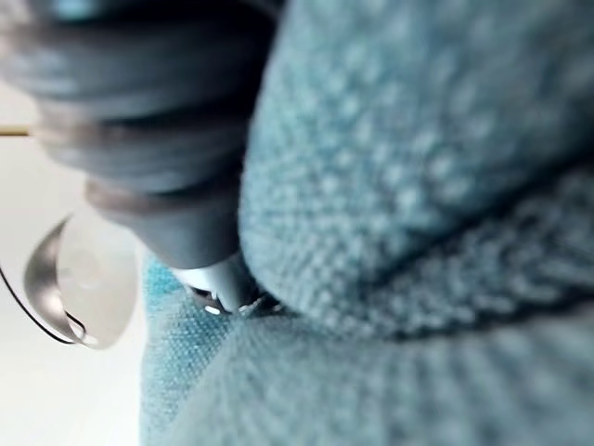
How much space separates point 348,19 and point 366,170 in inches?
0.91

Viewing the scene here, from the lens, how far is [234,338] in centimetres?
8.0

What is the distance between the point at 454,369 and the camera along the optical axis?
1.72 inches

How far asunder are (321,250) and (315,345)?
23 millimetres

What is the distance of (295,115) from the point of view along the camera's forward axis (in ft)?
0.178

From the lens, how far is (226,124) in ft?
0.203

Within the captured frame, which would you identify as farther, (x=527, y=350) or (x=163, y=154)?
(x=163, y=154)

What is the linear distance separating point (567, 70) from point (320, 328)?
5.9cm

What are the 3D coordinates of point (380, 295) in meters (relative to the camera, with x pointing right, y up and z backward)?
(0.018, -0.012, -0.054)

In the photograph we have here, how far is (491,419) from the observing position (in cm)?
3.9

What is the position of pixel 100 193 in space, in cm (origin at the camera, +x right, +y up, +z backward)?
(-4.8, 1.0, -7.2)

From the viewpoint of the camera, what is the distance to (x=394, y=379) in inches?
1.89

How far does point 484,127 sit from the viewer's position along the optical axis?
0.039 metres

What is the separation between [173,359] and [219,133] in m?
0.068

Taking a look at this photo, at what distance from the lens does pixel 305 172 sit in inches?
2.22

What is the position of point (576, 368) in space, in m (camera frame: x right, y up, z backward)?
(0.038, -0.018, -0.036)

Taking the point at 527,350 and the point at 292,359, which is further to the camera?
the point at 292,359

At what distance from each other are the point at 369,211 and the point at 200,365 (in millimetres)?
69

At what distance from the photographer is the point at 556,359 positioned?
38mm

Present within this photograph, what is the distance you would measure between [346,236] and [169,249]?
53mm
